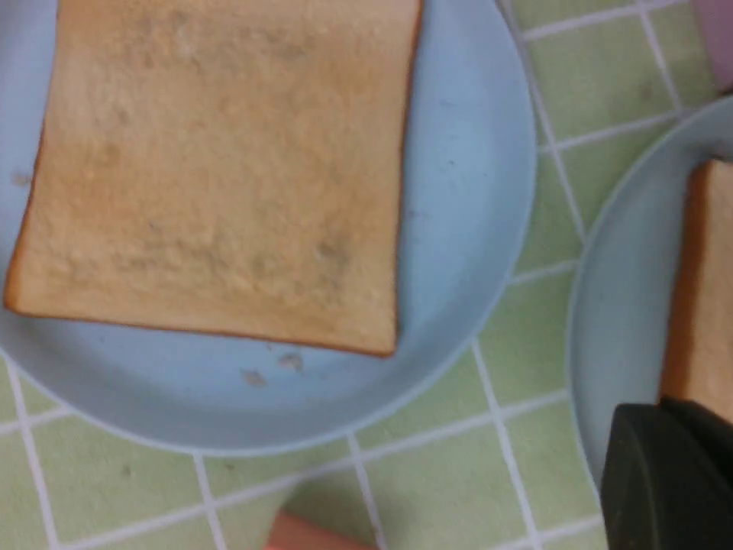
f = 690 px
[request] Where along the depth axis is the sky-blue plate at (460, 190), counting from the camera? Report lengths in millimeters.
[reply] 236 millimeters
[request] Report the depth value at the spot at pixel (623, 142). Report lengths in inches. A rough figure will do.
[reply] 10 inches
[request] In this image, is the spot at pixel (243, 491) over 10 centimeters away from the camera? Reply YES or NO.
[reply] YES
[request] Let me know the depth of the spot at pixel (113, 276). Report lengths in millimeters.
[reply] 215 millimeters
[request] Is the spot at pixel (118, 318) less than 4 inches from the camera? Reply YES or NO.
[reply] NO
